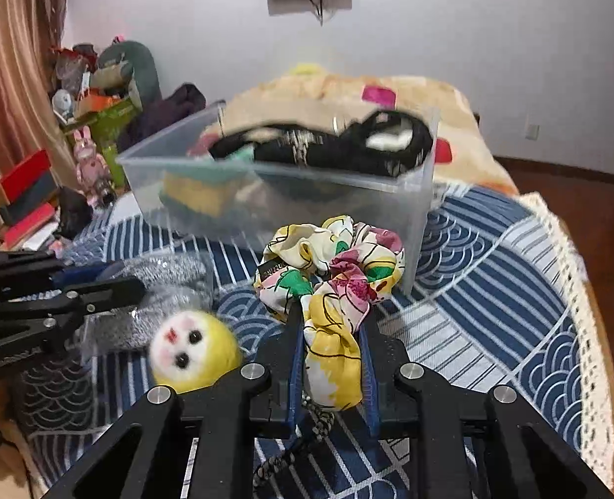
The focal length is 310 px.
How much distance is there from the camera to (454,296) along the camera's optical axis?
6.83 inches

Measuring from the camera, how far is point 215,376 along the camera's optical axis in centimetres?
12.5

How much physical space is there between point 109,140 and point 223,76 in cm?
70.3

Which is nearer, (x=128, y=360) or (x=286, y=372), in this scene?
(x=286, y=372)

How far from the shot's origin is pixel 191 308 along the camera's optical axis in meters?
0.166

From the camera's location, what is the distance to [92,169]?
2.982ft

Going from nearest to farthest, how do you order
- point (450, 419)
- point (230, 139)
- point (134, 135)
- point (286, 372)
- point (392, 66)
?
point (450, 419) < point (286, 372) < point (230, 139) < point (134, 135) < point (392, 66)

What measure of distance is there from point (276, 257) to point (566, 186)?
6.316 ft

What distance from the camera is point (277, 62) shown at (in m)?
1.345

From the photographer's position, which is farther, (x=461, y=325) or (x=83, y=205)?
(x=83, y=205)

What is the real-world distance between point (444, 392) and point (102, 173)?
1226 millimetres

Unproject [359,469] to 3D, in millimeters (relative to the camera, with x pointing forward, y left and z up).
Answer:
(107, -21, -96)

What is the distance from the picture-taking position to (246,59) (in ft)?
4.443

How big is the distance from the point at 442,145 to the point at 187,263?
0.499m

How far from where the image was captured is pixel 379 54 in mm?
1227

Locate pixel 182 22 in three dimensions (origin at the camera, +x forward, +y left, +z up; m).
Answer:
(1.224, 0.710, 1.224)

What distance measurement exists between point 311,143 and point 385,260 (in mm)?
74

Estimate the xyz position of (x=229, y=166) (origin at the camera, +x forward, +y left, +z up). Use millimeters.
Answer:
(175, 47, 49)

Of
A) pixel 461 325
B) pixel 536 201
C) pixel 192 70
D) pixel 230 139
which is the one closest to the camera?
pixel 461 325

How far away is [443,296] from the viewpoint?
0.175 metres

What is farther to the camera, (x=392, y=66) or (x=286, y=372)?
(x=392, y=66)

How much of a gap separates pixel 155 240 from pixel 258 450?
20.0 centimetres

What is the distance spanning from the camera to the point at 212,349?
131 mm
